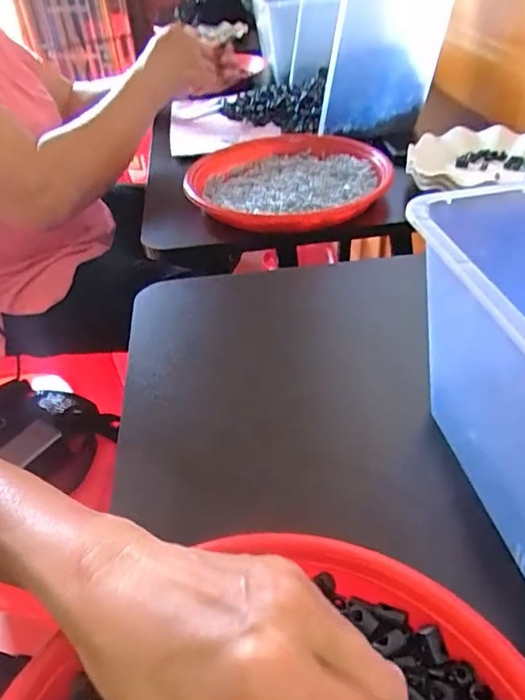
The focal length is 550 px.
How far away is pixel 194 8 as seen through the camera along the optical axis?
4.982 feet

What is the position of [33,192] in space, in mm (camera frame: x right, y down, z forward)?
(-251, -173, 599)

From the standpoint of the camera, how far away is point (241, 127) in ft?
2.98

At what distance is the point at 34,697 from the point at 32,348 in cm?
76.1

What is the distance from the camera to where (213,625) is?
0.19m

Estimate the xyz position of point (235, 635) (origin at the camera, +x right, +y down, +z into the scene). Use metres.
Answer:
(-0.009, 0.096, 0.185)

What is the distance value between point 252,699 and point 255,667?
0.01 m

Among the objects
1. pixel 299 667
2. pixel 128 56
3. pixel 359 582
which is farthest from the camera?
pixel 128 56

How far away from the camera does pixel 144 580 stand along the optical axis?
0.688 feet

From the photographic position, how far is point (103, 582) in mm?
210

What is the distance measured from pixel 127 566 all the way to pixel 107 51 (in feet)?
7.18

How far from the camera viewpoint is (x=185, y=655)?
18.7 centimetres

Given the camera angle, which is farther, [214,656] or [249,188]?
[249,188]

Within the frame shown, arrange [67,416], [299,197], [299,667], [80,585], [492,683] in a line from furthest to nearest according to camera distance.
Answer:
1. [67,416]
2. [299,197]
3. [492,683]
4. [80,585]
5. [299,667]

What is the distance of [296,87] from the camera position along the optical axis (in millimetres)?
940

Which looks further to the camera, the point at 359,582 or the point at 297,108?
the point at 297,108

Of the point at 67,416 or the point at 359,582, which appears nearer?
the point at 359,582

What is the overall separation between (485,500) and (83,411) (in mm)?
620

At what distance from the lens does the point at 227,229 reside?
0.64 meters

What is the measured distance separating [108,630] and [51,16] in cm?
242.2

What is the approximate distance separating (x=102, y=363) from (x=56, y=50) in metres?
1.63

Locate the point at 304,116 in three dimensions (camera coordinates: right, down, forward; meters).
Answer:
(0.064, -0.357, 0.837)

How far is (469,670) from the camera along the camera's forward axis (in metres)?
0.24
